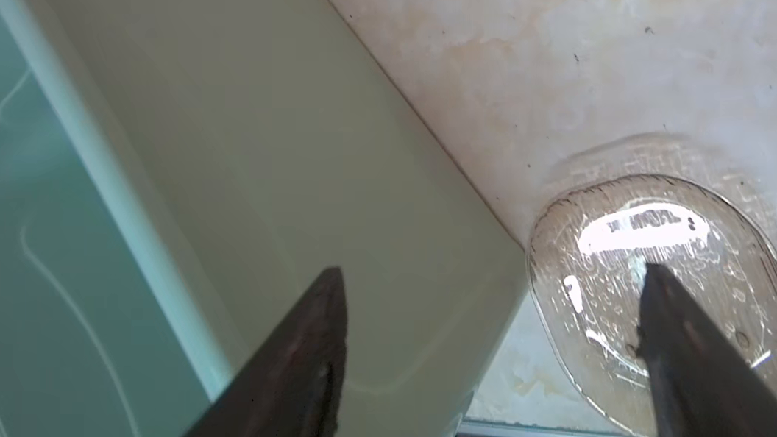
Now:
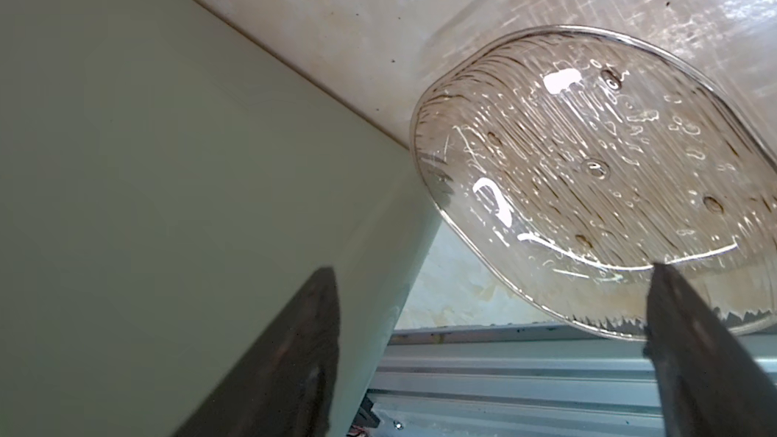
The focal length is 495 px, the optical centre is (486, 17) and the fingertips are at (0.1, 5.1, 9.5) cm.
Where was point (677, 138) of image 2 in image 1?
[727, 279]
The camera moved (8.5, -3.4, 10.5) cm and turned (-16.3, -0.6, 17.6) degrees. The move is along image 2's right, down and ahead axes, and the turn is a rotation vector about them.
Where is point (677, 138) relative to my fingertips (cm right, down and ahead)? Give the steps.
Match in image 1: (727, 279)
Lens distortion: small, but non-square pixels can throw off triangulation
Depth ≈ 18.3 cm
Right of the camera ≈ 7.1 cm
Down from the camera ≈ 4.2 cm
Offset = (right, down, depth) − fingertips = (7.1, 4.2, 18.3) − (0.1, 5.1, 9.5) = (7.0, -0.9, 8.8) cm
Is that point where the fingertips would close? no
